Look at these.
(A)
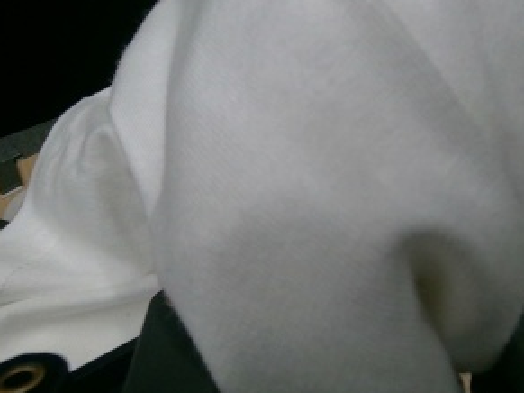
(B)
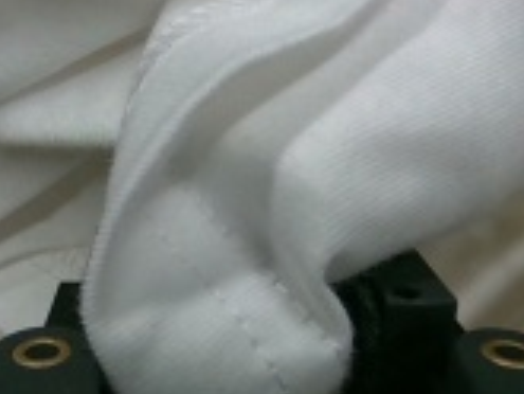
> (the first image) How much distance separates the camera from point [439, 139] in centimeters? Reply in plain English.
In camera coordinates, point [439, 139] has a depth of 5.7 cm.
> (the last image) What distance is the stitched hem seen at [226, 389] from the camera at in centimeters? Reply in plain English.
From where the picture was taken, the stitched hem seen at [226, 389] is about 7.2 cm away.
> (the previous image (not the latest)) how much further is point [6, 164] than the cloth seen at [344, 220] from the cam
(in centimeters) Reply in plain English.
Behind the cloth seen at [344, 220], at a greater camera distance, sits point [6, 164], by 36.8 cm.
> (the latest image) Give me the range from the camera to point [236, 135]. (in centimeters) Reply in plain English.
The range from the camera to point [236, 135] is 7.6 cm.
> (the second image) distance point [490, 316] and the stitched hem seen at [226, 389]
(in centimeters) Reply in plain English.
The Euclidean distance from point [490, 316] to the stitched hem seen at [226, 389] measures 15.4 cm.
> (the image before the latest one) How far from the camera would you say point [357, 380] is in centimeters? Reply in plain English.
The z-distance from the camera to point [357, 380] is 5.7 cm.
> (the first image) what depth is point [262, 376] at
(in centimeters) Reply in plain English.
Point [262, 376] lies at roughly 5.9 cm from the camera.
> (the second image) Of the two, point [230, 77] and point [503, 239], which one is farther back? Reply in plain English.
Between point [503, 239] and point [230, 77], the one that lies farther from the camera is point [503, 239].
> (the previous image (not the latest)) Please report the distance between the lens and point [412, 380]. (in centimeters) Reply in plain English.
Point [412, 380] appears at a camera distance of 5.7 cm.
